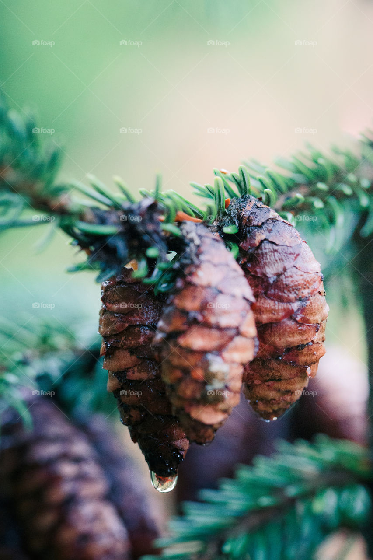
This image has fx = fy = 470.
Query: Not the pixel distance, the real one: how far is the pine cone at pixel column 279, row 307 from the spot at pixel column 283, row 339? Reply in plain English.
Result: Just about 0.6 centimetres.
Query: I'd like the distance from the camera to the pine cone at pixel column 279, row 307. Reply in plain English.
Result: Around 9.1 centimetres.
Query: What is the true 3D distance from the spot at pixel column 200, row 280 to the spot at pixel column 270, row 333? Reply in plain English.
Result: ~1.9 centimetres
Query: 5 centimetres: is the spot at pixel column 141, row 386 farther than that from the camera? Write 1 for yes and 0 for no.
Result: 1
